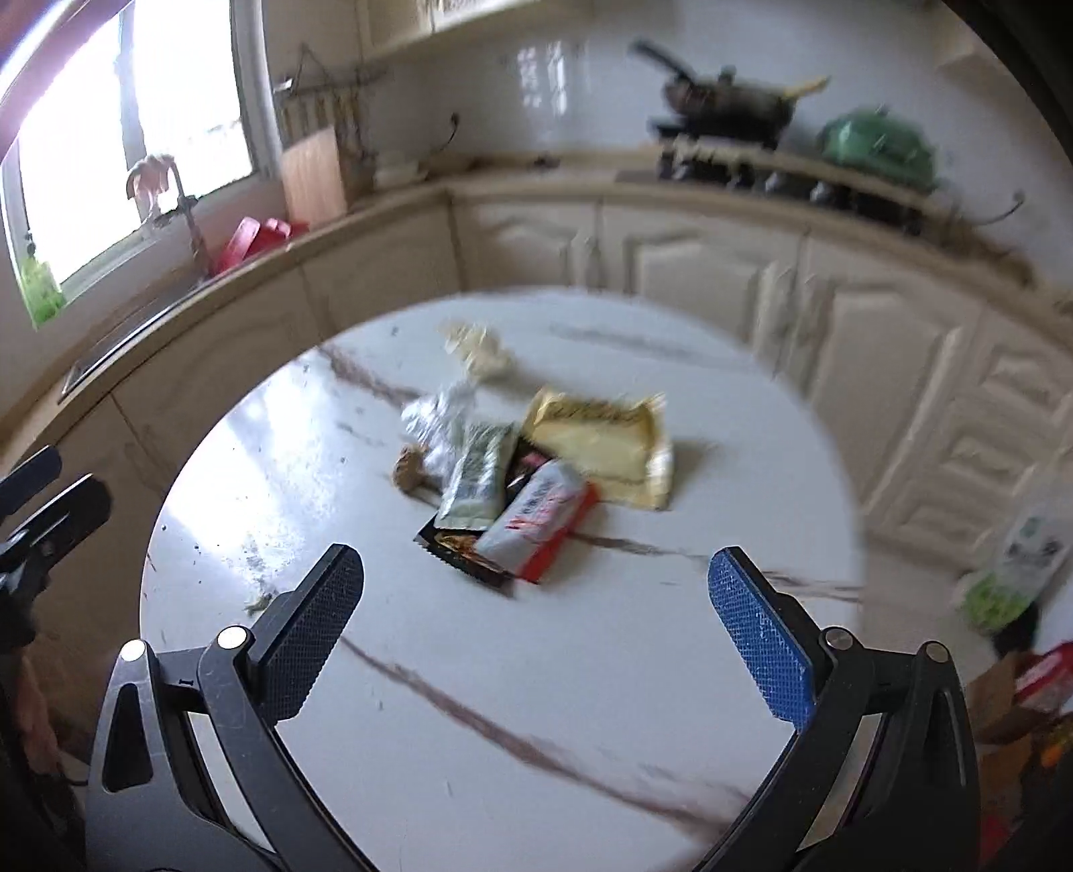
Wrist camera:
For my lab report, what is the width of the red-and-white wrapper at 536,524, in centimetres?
Looks like 4 cm.
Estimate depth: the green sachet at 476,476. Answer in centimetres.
Roughly 25 cm from the viewpoint.
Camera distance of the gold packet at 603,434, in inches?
Looks like 11 in.
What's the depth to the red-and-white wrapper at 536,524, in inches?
Roughly 9 in from the viewpoint.
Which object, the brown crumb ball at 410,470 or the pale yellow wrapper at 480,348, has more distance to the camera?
The pale yellow wrapper is the more distant one.
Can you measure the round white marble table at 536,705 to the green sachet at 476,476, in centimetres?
I get 14 cm.
